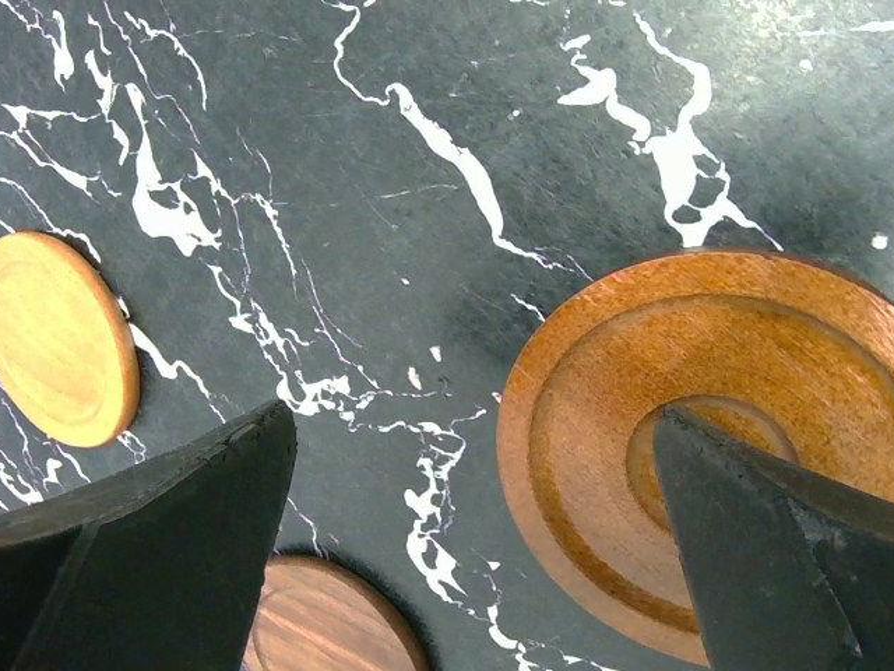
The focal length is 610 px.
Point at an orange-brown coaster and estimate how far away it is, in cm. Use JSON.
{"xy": [56, 336], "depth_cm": 23.8}
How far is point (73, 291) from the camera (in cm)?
22.4
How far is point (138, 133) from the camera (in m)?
0.20
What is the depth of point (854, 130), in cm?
12.1
